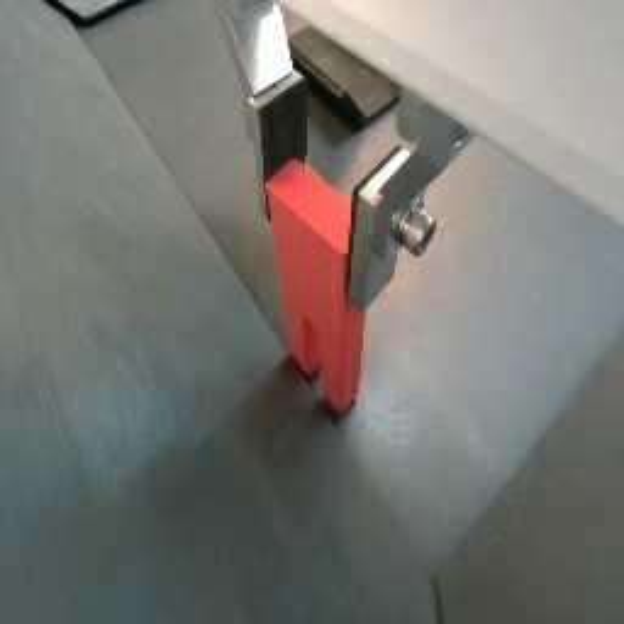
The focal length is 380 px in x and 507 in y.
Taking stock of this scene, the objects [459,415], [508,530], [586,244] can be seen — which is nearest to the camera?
[508,530]

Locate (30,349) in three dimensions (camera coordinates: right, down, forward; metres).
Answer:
(-0.092, 0.010, 0.126)

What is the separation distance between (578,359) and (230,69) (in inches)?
13.03

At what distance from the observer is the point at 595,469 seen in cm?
16.3

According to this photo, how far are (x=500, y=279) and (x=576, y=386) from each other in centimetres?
6.3

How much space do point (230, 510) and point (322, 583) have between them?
0.125 feet

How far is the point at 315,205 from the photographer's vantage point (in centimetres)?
13.5

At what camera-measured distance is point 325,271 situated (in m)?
0.139

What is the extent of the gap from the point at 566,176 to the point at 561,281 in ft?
0.703

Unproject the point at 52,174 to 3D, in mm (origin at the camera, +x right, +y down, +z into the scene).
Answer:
(-133, -54, 198)

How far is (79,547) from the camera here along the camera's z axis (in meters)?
0.098

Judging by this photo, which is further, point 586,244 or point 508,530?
point 586,244

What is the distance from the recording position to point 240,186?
0.293 meters

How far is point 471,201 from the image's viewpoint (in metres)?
0.272

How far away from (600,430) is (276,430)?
0.151 metres

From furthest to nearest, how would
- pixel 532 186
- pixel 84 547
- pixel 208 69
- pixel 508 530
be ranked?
pixel 208 69
pixel 532 186
pixel 508 530
pixel 84 547

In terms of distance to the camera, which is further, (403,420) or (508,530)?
(403,420)

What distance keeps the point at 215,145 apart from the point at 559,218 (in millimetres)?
261

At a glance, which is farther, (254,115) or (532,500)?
(532,500)

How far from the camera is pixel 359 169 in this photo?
0.292m

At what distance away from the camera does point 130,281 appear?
178mm

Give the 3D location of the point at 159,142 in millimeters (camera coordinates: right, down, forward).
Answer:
(-123, -107, 320)

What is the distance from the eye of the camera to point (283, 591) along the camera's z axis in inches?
4.83
